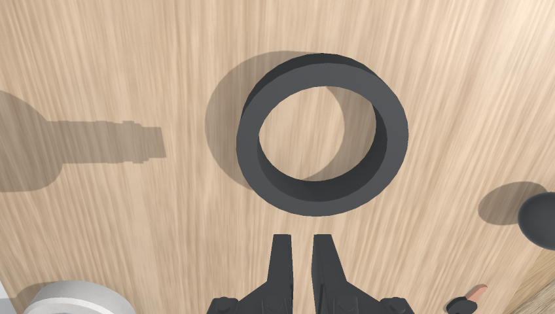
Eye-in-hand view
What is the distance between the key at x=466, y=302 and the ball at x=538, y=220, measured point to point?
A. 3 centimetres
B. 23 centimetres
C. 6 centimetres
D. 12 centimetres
D
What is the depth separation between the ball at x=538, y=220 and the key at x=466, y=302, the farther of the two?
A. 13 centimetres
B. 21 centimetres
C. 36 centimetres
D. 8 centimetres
D
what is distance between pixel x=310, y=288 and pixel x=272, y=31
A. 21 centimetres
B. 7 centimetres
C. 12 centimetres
A
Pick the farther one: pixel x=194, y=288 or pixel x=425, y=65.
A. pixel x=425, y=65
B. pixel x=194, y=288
B
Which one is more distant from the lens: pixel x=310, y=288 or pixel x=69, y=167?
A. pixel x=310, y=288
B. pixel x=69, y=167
A
